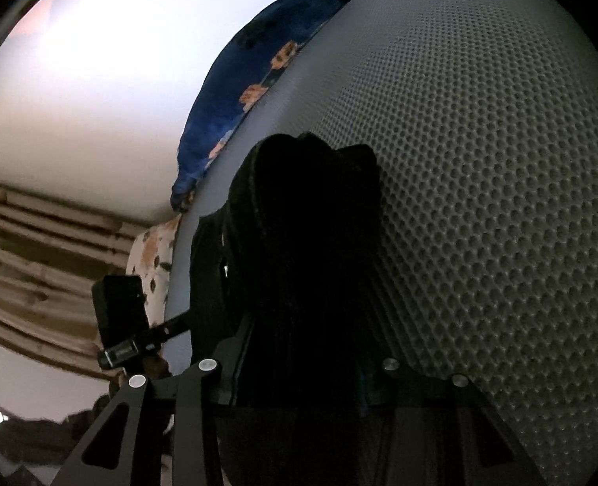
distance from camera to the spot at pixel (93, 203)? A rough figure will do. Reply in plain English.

Maybe 93 centimeters.

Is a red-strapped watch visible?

No.

